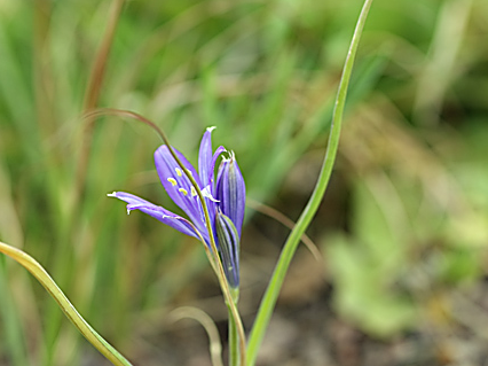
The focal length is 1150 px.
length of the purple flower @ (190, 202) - 3.5 cm
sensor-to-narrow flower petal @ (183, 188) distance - 25.2 cm
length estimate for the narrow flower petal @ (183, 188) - 2.4 cm
